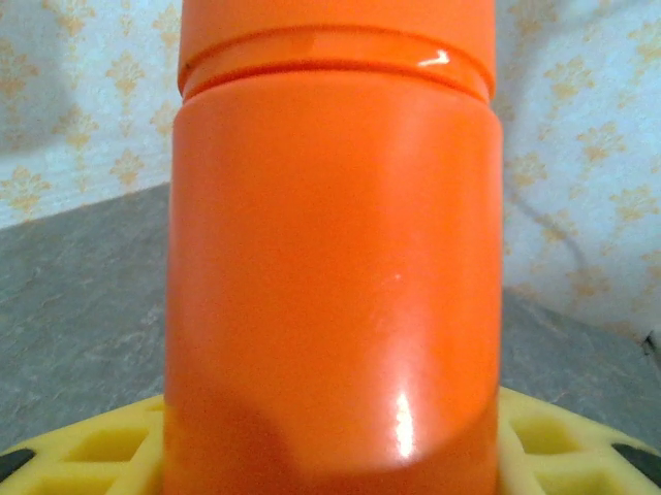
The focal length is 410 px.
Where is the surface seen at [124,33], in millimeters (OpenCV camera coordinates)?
(-244, -261, 488)

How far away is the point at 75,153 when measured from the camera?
486 millimetres

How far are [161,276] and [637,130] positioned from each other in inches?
23.53

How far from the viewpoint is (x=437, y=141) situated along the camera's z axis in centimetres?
5.3

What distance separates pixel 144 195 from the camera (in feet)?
1.923

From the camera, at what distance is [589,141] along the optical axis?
20.81 inches

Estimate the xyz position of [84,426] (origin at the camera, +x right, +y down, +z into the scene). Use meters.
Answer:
(-0.041, 0.030, 0.068)

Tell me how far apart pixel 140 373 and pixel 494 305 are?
31.2cm

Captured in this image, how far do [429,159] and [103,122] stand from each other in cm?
56.0

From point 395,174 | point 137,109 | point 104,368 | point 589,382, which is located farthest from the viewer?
point 137,109

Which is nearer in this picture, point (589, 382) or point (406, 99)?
point (406, 99)

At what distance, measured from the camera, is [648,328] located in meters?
0.576

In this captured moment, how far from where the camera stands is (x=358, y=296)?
1.98 inches

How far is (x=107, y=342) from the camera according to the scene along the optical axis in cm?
32.9

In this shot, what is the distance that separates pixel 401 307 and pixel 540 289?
2.127 feet

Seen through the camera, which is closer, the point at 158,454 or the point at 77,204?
the point at 158,454

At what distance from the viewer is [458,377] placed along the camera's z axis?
55 millimetres
